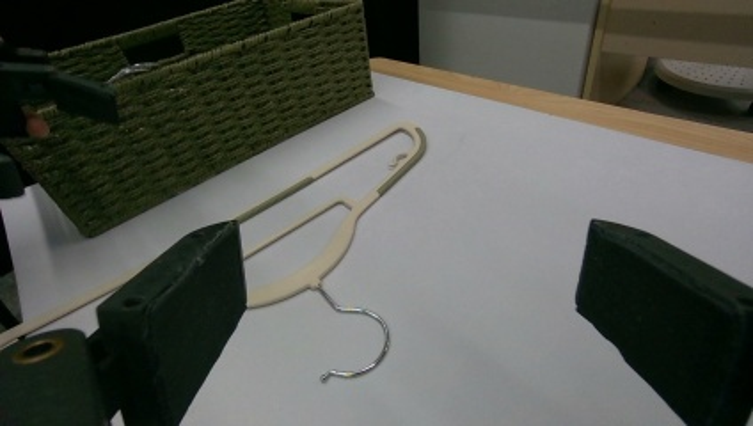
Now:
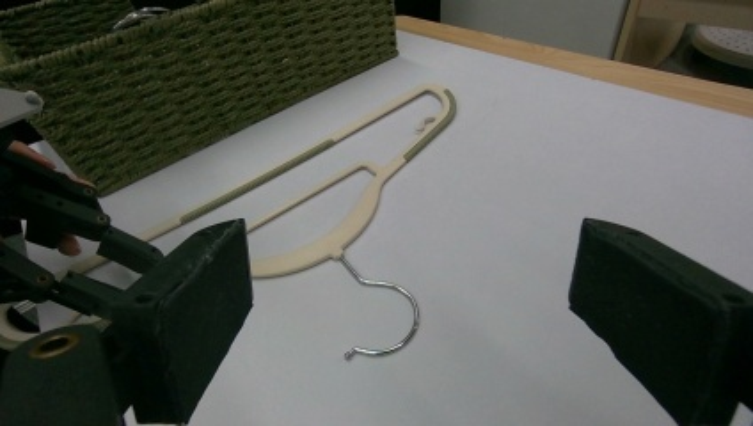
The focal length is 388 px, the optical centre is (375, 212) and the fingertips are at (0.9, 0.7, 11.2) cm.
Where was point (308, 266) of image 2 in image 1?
[287, 296]
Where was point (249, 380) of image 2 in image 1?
[228, 406]
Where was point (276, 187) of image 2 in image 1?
[259, 222]
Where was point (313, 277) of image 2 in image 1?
[291, 307]
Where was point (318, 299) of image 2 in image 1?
[296, 326]
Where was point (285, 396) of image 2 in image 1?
[263, 419]
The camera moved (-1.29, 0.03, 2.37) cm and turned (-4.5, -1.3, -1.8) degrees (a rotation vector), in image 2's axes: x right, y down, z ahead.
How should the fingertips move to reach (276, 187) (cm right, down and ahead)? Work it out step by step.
In image 1: (259, 222)
Lens distortion: small
With the camera's turn undone = (259, 222) rotated by (4.5, 1.3, 1.8) degrees = (269, 188)
Parallax in x = 269 - 276 = -7 px, too small to triangulate
Depth by eye ~ 32.9 cm
Right of the camera = (x - centre x) * depth / focal length = (276 - 375) * 32.9 / 388 = -8.4 cm
Down from the camera = (y - centre y) * depth / focal length = (187 - 212) * 32.9 / 388 = -2.1 cm
From the fingertips = (right, down, depth) - fingertips = (-8.4, -2.1, 32.9) - (0.9, 0.7, 11.2) = (-9.3, -2.8, 21.7) cm
Between the fingers? no
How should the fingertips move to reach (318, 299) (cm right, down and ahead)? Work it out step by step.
In image 1: (296, 326)
Lens distortion: small, but the shift is too small to rely on once the turn is undone
Depth by eye ~ 23.9 cm
Right of the camera = (x - centre x) * depth / focal length = (318 - 375) * 23.9 / 388 = -3.5 cm
Down from the camera = (y - centre y) * depth / focal length = (299 - 212) * 23.9 / 388 = 5.4 cm
From the fingertips = (right, down, depth) - fingertips = (-3.5, 5.4, 23.9) - (0.9, 0.7, 11.2) = (-4.4, 4.7, 12.7) cm
Between the fingers? no
